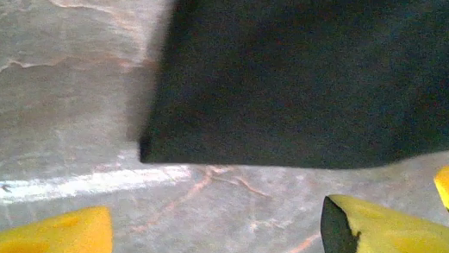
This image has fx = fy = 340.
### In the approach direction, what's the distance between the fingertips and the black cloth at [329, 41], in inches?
About 3.7 in.

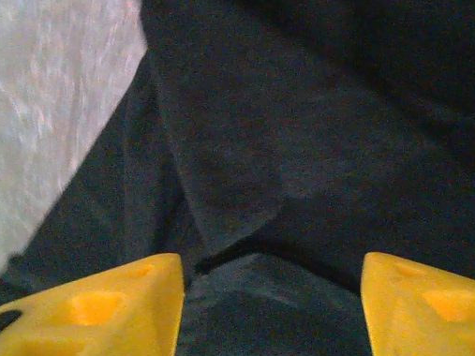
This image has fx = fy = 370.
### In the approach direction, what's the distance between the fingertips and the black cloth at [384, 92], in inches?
About 2.0 in.

